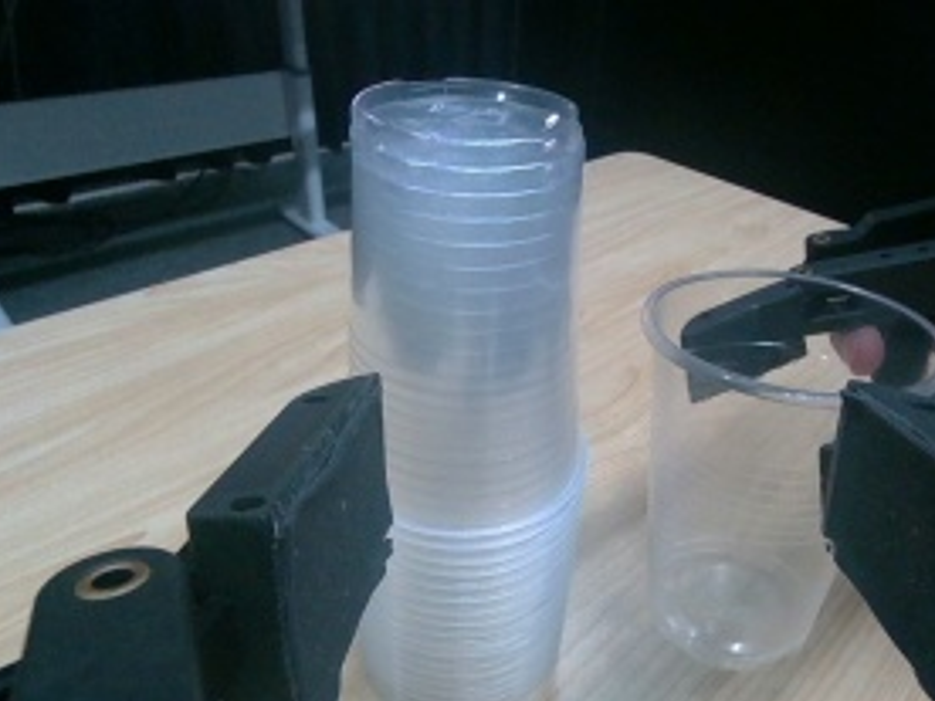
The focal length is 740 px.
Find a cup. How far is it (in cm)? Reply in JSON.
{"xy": [743, 414], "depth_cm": 15.8}
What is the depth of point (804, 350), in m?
0.212
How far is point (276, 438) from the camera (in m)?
0.085
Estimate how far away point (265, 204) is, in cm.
199.3
